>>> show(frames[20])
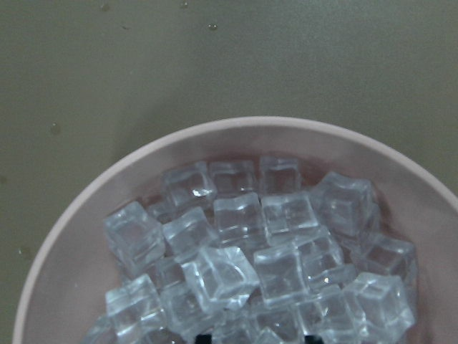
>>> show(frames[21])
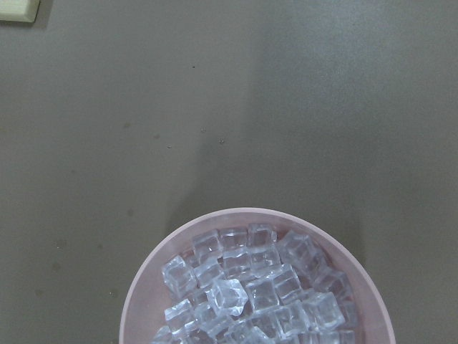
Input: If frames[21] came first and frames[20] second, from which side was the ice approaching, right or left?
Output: Right.
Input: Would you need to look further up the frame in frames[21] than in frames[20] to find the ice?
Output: No.
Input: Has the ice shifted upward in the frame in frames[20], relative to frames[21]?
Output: Yes.
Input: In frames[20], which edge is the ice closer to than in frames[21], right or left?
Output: Left.
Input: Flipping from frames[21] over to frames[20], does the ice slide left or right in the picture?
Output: Left.
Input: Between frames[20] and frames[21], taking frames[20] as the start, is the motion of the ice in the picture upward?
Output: No.
